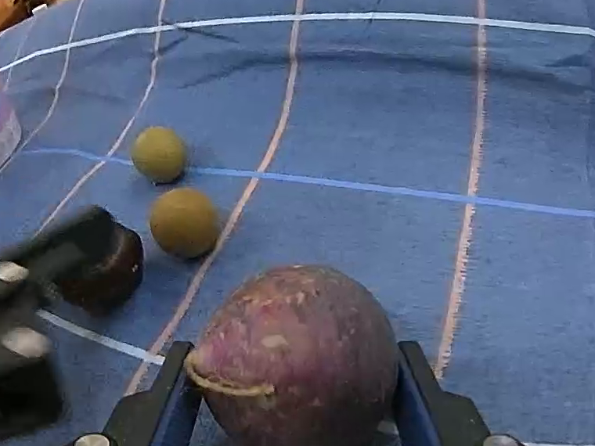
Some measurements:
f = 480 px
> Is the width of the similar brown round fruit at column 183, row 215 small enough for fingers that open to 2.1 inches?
yes
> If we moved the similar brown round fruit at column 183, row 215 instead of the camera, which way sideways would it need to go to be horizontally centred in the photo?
right
